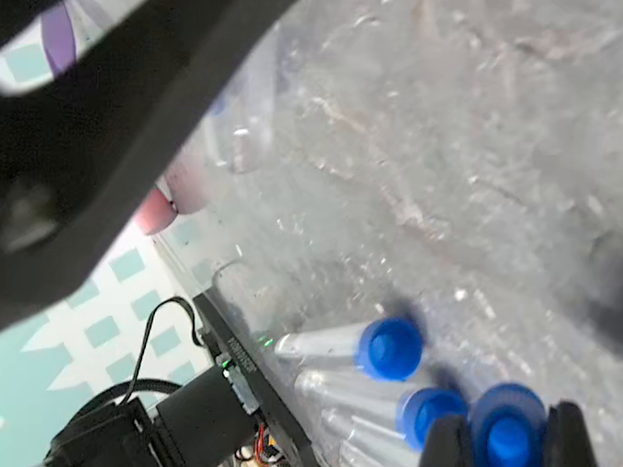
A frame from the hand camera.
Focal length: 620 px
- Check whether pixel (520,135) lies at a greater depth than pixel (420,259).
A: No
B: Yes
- A: No
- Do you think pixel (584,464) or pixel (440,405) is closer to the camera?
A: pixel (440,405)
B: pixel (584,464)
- B: pixel (584,464)
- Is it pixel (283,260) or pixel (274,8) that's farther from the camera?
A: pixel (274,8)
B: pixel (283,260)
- B: pixel (283,260)
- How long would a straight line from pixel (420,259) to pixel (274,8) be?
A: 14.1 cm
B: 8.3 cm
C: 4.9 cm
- B: 8.3 cm
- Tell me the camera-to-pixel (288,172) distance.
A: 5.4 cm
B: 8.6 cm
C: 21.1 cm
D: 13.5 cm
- C: 21.1 cm
